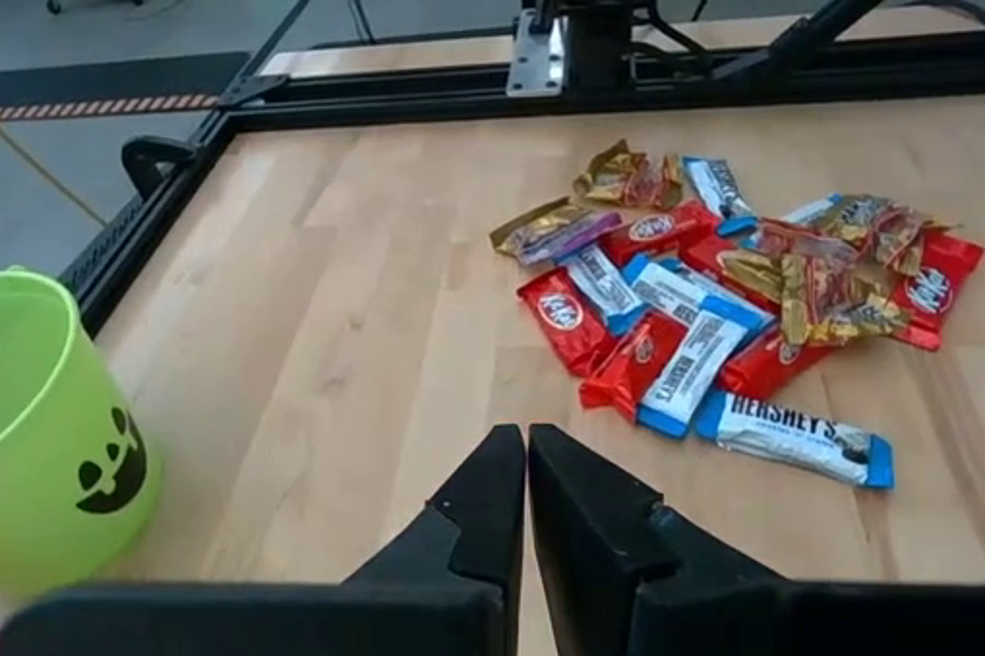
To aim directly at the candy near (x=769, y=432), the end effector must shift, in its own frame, down.
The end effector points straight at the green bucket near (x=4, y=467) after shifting 0.20 m to the left and 0.08 m down.
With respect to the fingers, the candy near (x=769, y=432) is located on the right.
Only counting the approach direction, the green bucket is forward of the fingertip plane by 0.13 m.
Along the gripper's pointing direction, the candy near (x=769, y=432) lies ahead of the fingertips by 0.19 m.
